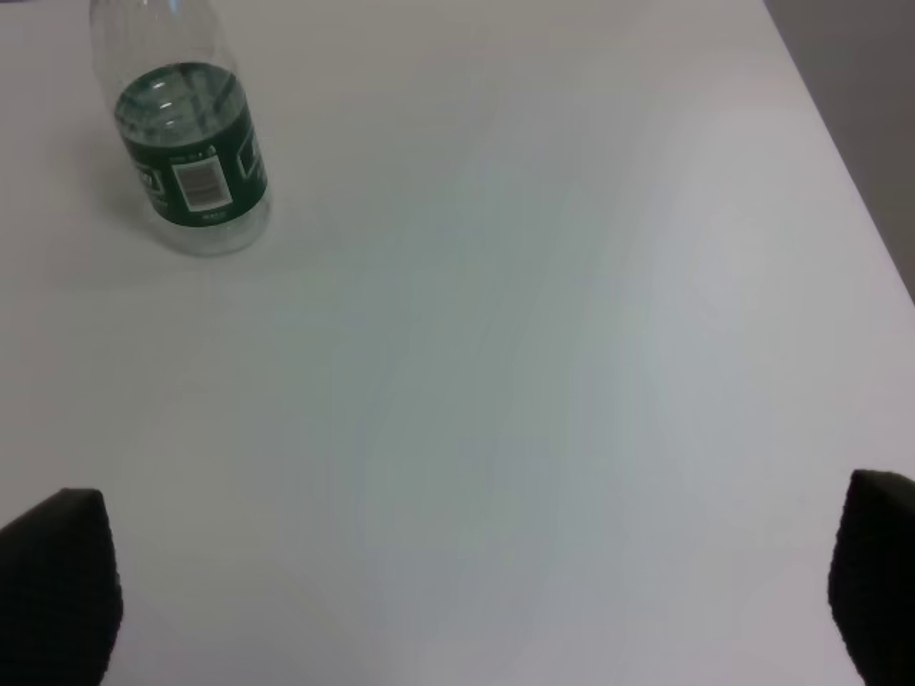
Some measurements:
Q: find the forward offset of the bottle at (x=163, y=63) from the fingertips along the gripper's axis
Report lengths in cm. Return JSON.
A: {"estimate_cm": 29.3}
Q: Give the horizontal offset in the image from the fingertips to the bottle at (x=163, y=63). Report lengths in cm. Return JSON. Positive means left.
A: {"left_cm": 12.8}
